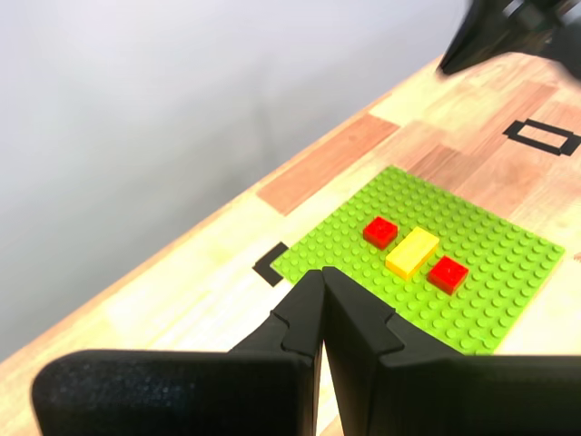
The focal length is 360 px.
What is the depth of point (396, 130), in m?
0.63
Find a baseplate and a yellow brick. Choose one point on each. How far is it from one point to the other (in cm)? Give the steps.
Baseplate: at (509, 261), depth ≈ 42.0 cm
Yellow brick: at (414, 250), depth ≈ 43.1 cm
Gap in the image plane ≈ 11.1 cm
Depth gap = 43.1 - 42.0 = 1.1 cm
Straight-line distance = √(gap in the image plane² + depth gap²) = √(11.1² + 1.1²) = 11.2 cm
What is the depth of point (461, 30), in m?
0.34
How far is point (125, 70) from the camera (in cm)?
86.4
